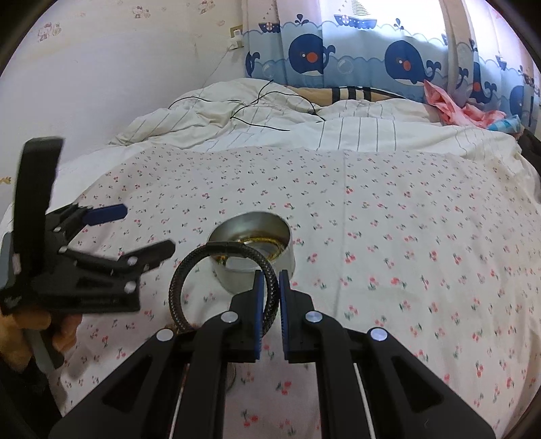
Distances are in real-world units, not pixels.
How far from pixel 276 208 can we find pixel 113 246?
32.3 cm

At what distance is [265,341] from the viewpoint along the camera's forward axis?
178mm

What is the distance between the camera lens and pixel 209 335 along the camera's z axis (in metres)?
0.066

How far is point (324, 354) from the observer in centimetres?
5.6

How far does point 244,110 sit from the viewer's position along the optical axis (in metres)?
0.743

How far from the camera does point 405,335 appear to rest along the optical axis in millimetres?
146

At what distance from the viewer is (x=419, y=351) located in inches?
5.12

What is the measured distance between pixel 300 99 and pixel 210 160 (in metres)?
0.539

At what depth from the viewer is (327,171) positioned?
1.296 ft

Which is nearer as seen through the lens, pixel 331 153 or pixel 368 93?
pixel 331 153

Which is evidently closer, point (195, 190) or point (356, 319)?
point (356, 319)

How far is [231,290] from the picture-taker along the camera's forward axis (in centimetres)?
22.1

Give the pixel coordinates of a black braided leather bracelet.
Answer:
(216,252)

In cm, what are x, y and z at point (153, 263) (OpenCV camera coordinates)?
(-8.8, 2.7, 13.7)

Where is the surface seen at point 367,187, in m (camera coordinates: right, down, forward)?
(0.172, -0.070, 0.340)

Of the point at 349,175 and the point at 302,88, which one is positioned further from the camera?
the point at 302,88

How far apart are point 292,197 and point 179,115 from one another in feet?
2.061

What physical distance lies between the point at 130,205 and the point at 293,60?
3.102 ft
